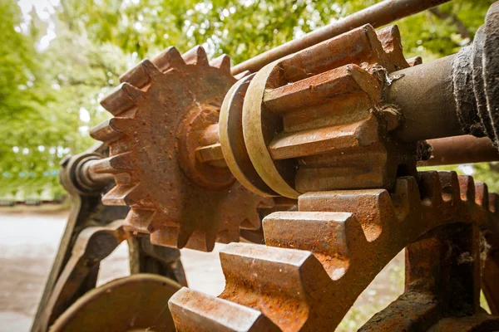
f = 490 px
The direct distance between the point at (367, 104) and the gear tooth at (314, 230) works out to 9.7cm.
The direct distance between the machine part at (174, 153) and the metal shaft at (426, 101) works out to 28.0cm.
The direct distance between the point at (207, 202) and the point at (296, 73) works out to 21.8cm.
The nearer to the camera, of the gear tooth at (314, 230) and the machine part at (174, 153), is the gear tooth.
